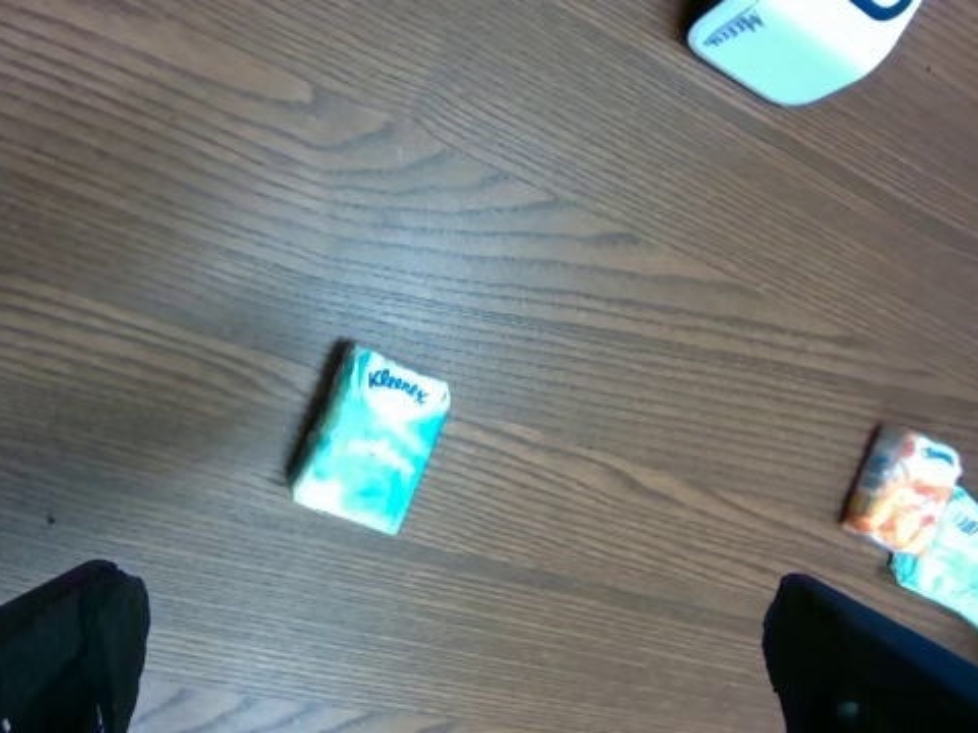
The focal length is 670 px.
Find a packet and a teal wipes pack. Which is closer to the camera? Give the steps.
Packet: pixel (901, 495), depth ≈ 41.7 cm
Teal wipes pack: pixel (379, 420), depth ≈ 29.6 cm
Depths: 29.6 < 41.7
Closer to the camera: teal wipes pack
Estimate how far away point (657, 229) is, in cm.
36.8
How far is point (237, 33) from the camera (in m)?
0.288
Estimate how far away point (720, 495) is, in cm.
40.2
